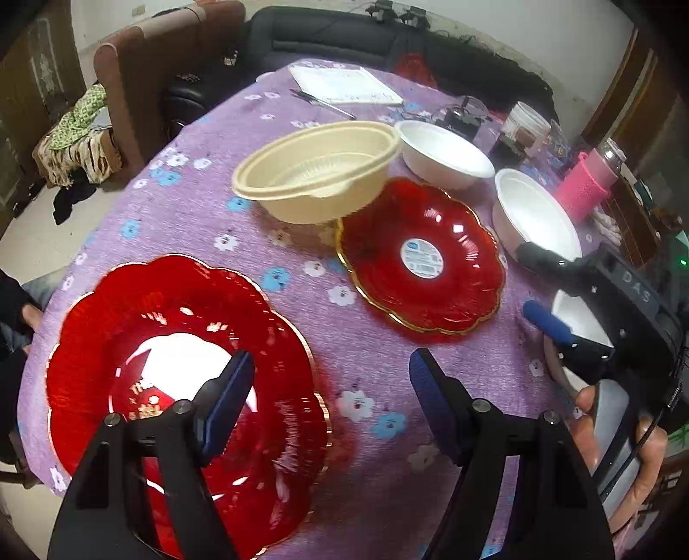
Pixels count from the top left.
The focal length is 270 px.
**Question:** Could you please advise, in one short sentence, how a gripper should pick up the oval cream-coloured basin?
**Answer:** Grip it gently by its rim and keep it level as you lift, so that it doesn't flex or knock the dishes beside it.

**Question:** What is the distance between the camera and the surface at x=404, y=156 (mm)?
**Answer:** The surface at x=404, y=156 appears at a camera distance of 279 millimeters.

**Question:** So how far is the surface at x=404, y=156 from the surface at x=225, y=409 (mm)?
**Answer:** Straight-line distance, the surface at x=404, y=156 to the surface at x=225, y=409: 303 millimeters.

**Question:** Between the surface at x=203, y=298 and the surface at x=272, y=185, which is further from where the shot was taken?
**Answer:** Comparing the surface at x=203, y=298 and the surface at x=272, y=185, the more distant object is the surface at x=272, y=185.

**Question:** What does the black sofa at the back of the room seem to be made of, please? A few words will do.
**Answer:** Leather or imitation leather

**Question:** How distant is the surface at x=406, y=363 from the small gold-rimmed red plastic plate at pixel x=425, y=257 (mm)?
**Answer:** The distance separating the small gold-rimmed red plastic plate at pixel x=425, y=257 and the surface at x=406, y=363 is roughly 101 millimeters.

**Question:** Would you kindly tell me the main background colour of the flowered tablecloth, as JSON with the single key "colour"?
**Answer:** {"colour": "purple"}

